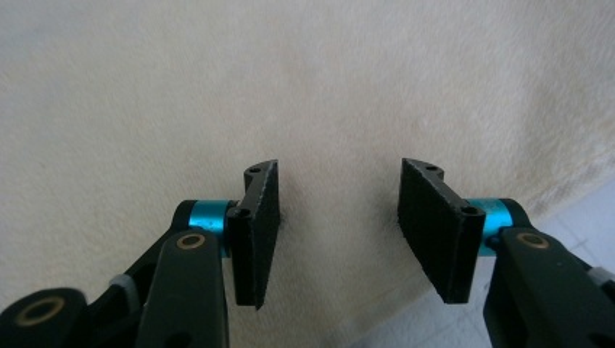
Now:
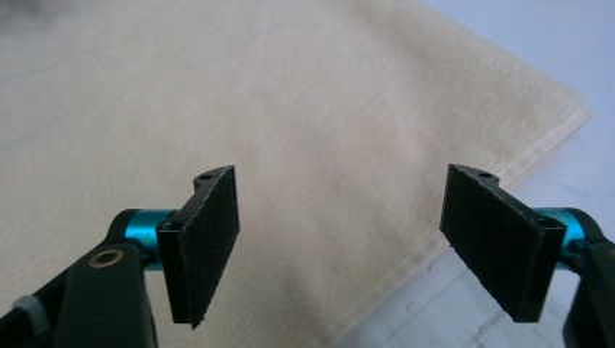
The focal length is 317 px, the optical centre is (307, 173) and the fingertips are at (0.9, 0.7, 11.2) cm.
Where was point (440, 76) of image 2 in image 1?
[563, 2]
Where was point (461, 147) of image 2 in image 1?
[592, 90]
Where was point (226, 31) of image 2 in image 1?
out of view
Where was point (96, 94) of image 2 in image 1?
out of view
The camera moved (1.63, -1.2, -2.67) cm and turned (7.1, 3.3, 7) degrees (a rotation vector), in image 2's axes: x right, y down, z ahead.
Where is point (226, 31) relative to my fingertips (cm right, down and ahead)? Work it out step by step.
Same point in image 1: out of view, so can't triangulate
Depth ≈ 22.9 cm
Right of the camera ≈ -5.8 cm
Down from the camera ≈ -10.4 cm
From the fingertips = (right, down, depth) - fingertips = (-5.8, -10.4, 22.9) - (0.9, 0.7, 11.2) = (-6.7, -11.1, 11.7) cm
Between the fingers? no
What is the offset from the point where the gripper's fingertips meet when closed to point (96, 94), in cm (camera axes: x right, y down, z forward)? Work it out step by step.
Same point in image 1: out of view, so can't triangulate
Depth ≈ 20.4 cm
Right of the camera = (x - centre x) · depth / focal length = (96 - 307) · 20.4 / 317 = -13.6 cm
Down from the camera = (y - centre y) · depth / focal length = (94 - 173) · 20.4 / 317 = -5.1 cm
From the fingertips = (right, down, depth) - fingertips = (-13.6, -5.1, 20.4) - (0.9, 0.7, 11.2) = (-14.5, -5.8, 9.2) cm
Between the fingers? no
